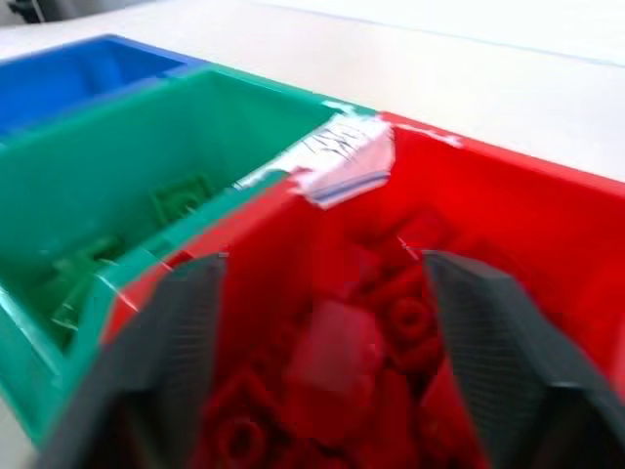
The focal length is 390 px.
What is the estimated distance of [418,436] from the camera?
131mm

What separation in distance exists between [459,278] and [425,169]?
0.10 m

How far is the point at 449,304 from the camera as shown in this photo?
0.09m

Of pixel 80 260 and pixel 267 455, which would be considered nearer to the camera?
pixel 267 455

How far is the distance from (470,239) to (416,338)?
0.06m

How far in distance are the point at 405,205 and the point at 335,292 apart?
5.8 centimetres

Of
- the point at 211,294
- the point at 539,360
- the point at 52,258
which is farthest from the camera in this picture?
the point at 52,258

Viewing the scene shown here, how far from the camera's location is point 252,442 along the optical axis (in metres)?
0.13

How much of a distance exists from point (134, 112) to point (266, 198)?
0.435ft

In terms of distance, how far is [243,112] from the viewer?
0.24 m

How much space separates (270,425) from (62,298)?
5.71 inches

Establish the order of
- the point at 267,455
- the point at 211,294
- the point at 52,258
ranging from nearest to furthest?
the point at 211,294 → the point at 267,455 → the point at 52,258

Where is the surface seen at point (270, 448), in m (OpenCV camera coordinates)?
(-0.012, 0.072, 0.128)

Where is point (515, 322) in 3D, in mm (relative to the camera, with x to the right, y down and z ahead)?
(35, 15, 65)

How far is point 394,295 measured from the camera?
0.16m

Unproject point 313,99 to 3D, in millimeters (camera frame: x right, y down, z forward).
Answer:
(3, -70, 199)

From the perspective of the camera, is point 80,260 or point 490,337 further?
point 80,260

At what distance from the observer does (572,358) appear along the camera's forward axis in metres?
0.06

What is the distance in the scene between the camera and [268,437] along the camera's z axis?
0.13 m

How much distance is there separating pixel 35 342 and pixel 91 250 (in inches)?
4.91

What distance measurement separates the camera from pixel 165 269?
4.44 inches

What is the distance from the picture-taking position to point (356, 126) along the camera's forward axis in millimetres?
173

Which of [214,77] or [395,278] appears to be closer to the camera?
[395,278]
